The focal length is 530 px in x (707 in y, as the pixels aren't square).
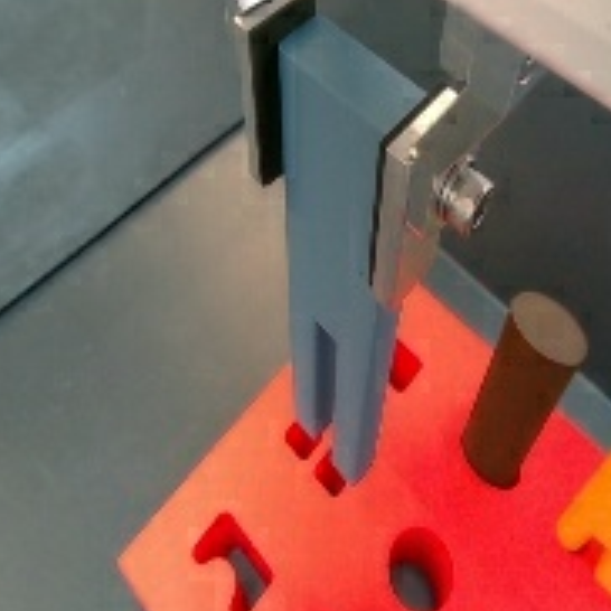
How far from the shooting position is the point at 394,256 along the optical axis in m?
0.121

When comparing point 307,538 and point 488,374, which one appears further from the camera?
point 307,538

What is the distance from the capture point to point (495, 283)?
16.59 inches

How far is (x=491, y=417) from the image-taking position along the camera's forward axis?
0.271 meters

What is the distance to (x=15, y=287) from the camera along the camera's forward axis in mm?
426

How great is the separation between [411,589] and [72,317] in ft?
0.985

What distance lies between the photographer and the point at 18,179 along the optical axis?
42.7 cm

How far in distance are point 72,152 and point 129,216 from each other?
0.198ft

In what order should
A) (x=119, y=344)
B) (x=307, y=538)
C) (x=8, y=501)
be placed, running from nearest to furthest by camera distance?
(x=307, y=538) < (x=8, y=501) < (x=119, y=344)

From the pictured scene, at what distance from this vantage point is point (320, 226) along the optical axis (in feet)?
0.494

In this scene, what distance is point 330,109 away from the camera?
124mm

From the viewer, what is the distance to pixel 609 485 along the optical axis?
9.43 inches

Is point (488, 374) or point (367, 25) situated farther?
point (367, 25)

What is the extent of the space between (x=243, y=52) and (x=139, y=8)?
40.1 centimetres

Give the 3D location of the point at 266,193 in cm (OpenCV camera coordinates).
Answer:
(-3.5, -7.7, 48.1)

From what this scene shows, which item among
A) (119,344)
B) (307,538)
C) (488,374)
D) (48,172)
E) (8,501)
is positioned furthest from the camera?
(48,172)

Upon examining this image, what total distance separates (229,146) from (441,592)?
0.354 meters

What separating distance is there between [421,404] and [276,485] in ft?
0.317

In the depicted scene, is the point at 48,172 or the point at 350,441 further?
the point at 48,172

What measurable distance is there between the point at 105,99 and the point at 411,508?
0.362 metres

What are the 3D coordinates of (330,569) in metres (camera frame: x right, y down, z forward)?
(0.014, 0.107, 0.282)

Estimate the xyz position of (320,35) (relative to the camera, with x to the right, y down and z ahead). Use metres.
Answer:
(0.004, -0.050, 0.130)

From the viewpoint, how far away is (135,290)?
0.434 metres
